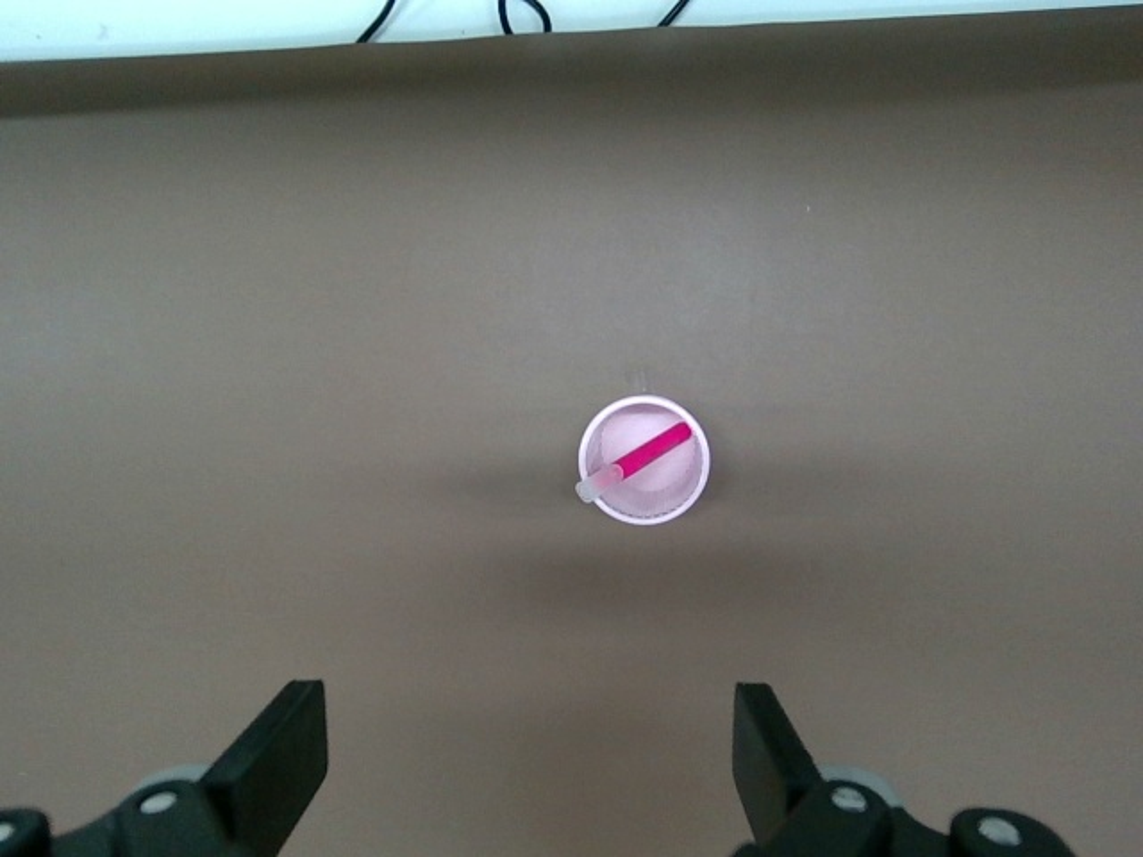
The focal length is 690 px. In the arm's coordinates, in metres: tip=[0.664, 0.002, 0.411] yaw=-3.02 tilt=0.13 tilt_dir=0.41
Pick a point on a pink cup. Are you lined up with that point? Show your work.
Pink cup: pixel (690, 493)
Going straight down, the gripper lands at: (623, 462)
Error right in the image ≈ 0.048 m
Error up in the image ≈ -0.022 m
Image right, in the arm's axes = (cos(yaw), sin(yaw)) = (cos(-3.02), sin(-3.02)) = (-0.993, -0.121)
Image up, in the arm's axes = (-sin(yaw), cos(yaw)) = (0.121, -0.993)
Move = error right × image right + error up × image up = 0.048 × (-0.993, -0.121) + (-0.022) × (0.121, -0.993) = (-0.050, 0.016) m
New position = tip + move = (0.664, 0.002) + (-0.050, 0.016) = (0.614, 0.018) m
Distance to move = √((-0.050)² + 0.016²) = 0.052 m
Lined up (within 0.02 m)? 0.052 ≥ 0.02, so no
